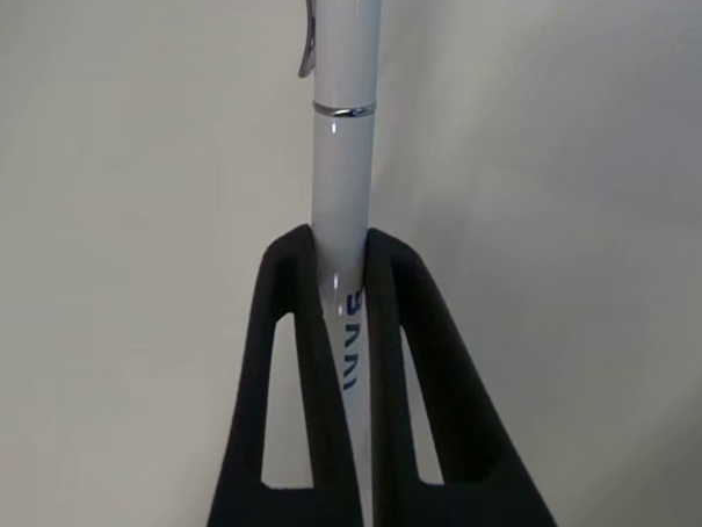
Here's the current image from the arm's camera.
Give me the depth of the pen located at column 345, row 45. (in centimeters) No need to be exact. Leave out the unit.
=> 11
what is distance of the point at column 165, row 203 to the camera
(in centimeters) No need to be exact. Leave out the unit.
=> 17
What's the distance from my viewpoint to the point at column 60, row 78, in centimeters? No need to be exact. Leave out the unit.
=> 17
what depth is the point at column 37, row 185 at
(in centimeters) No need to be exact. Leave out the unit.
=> 18
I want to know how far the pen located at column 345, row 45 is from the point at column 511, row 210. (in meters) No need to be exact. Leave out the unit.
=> 0.06
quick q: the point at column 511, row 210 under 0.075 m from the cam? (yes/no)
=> No.
